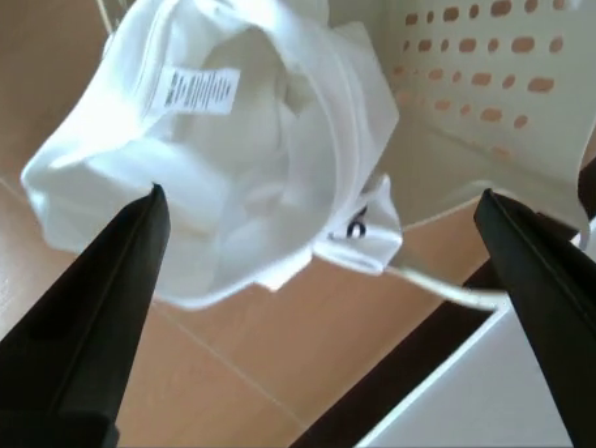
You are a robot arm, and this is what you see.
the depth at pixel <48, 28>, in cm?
Roughly 46.3 centimeters.
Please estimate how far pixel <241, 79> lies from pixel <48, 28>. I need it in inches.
Roughly 14.5 inches.
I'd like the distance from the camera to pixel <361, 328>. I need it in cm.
Roughly 77.0 centimeters.
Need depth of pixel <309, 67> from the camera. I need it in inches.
Roughly 8.7 inches.
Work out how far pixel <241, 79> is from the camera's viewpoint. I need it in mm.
Roughly 229 millimeters.
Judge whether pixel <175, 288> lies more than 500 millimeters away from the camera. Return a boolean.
False
